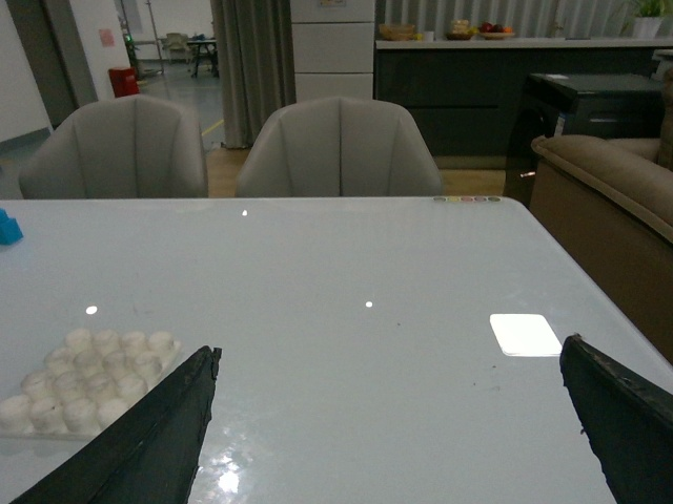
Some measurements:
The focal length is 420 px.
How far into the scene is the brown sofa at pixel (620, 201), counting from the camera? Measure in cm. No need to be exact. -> 113
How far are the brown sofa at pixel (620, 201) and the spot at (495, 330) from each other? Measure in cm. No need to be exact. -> 88
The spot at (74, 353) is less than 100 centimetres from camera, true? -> yep
